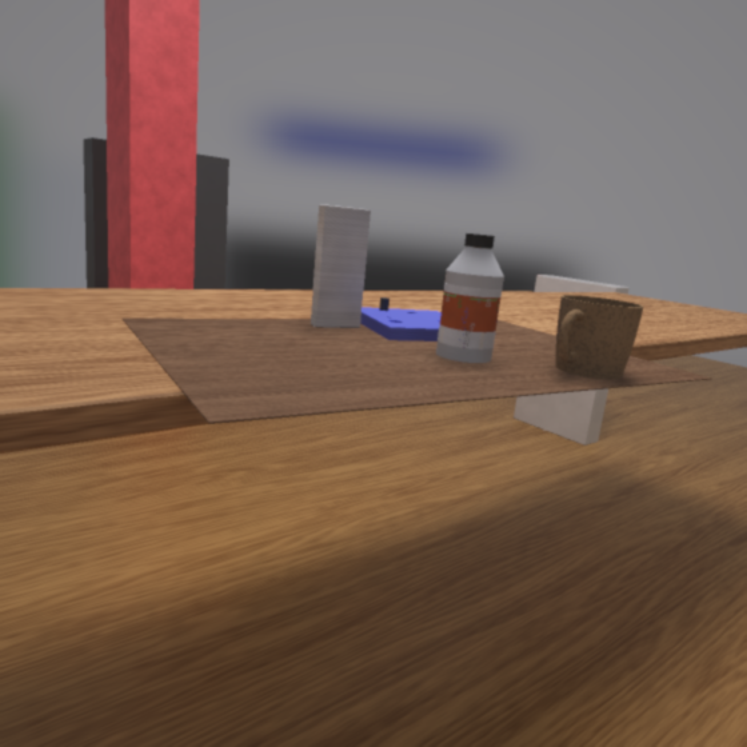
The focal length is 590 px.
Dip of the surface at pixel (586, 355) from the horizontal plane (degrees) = 83
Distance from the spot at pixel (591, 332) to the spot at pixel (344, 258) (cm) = 30.3
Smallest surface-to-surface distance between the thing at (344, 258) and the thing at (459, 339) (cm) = 13.2
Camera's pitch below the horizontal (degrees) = 14
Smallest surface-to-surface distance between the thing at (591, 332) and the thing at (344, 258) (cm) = 24.1
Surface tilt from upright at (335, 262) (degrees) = 0
